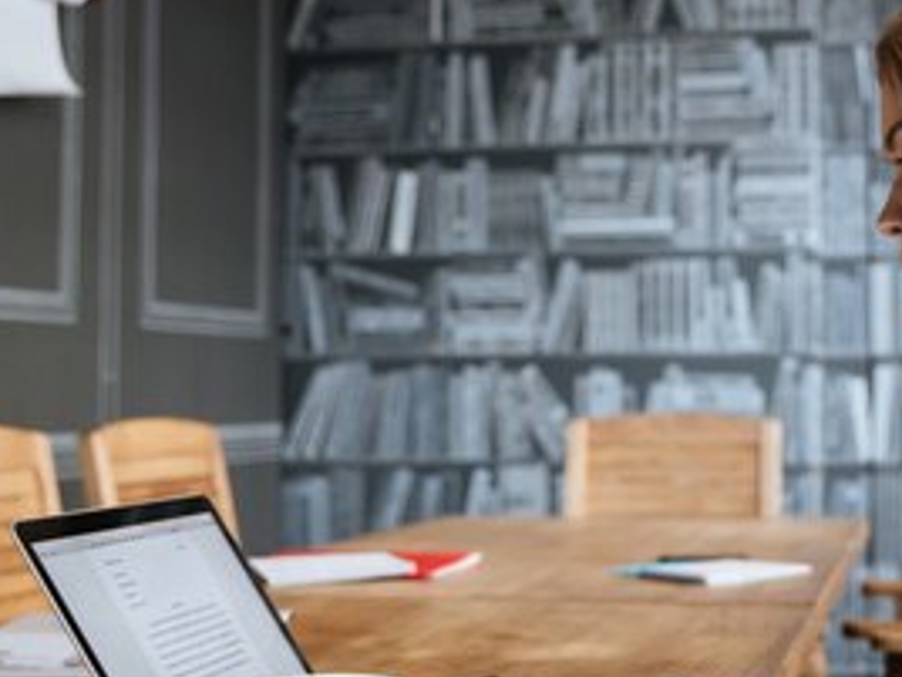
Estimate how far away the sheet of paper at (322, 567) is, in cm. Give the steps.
Endpoints: (258, 571), (414, 565)
Real size ≈ 21.0 cm
Size in the image = sqrt((414 - 258)^2 + (571 - 565)^2) = 156 px
Focal length ≈ 1600 px
Distance = focal length * real size / size in the image = 1600 * 21.0 / 156 = 215.4 cm
